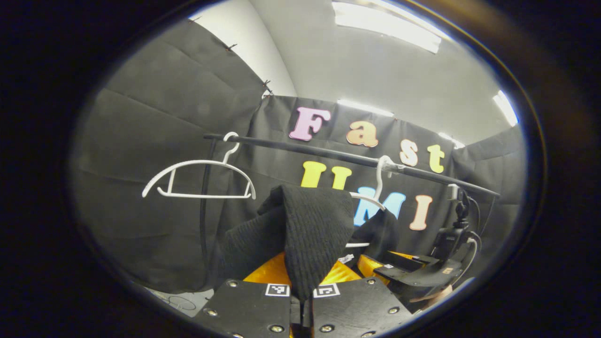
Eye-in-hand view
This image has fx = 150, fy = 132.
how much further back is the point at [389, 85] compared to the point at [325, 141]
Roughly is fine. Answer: Approx. 84 centimeters
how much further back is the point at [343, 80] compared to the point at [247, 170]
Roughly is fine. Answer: Approx. 131 centimeters
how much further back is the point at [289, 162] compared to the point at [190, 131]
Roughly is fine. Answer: Approx. 35 centimeters
